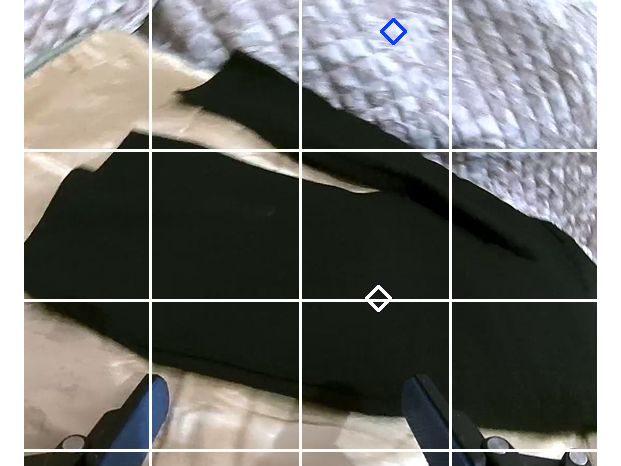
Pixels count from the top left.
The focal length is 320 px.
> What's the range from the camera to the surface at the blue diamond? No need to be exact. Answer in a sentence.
I'd estimate 0.36 meters.
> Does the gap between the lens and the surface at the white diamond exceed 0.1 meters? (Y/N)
Y
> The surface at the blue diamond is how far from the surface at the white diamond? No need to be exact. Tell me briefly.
~0.36 meters
